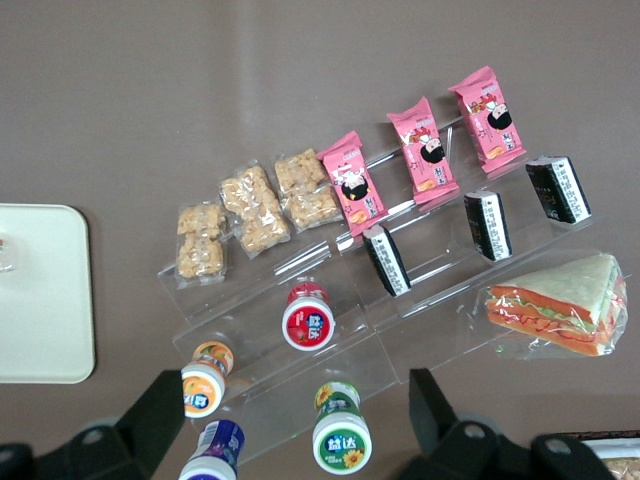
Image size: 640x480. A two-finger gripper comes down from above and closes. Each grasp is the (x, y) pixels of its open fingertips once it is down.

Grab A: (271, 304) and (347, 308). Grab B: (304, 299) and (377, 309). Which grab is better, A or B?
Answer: A

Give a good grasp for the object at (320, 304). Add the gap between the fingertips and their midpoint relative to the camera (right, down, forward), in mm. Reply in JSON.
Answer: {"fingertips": [[275, 316], [342, 318]], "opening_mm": 74, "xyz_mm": [-17, 86, 431]}

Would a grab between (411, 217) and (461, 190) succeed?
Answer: No

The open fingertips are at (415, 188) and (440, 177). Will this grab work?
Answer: No

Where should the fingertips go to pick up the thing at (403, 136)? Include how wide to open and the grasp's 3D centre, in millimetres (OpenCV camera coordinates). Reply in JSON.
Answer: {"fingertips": [[387, 165], [444, 129]], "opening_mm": 88, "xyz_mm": [121, -124, 511]}

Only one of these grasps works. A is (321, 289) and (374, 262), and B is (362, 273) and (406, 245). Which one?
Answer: B

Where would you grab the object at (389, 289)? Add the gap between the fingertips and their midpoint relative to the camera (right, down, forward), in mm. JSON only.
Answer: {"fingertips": [[364, 268], [404, 249]], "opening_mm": 52, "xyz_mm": [70, 21, 451]}

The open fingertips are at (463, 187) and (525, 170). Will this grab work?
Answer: No

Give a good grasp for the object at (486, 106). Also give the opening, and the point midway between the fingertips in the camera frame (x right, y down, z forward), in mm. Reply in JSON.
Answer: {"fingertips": [[452, 140], [512, 113]], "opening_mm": 87, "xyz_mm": [210, -151, 509]}

